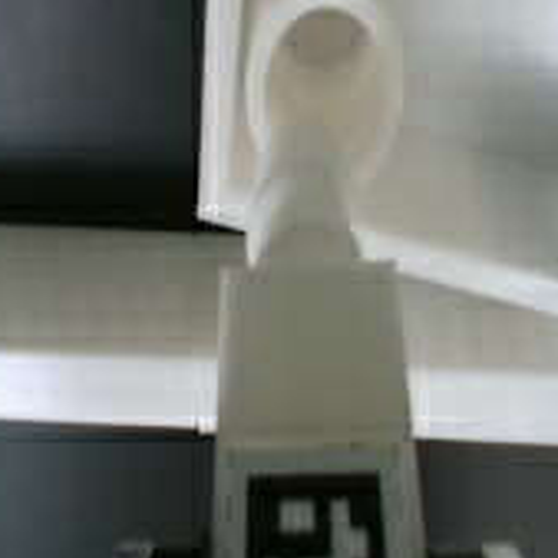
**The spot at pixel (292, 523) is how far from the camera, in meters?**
It's roughly 0.068 m from the lens.

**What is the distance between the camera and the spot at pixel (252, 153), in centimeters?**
The camera is 12.3 cm from the spot at pixel (252, 153).

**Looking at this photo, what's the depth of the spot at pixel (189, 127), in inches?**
Its depth is about 6.0 in.

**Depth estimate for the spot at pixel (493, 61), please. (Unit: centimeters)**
Around 13.5 cm.

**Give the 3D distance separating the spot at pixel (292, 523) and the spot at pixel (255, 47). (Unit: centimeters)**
About 5.9 cm.

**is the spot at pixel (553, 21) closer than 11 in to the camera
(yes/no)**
yes

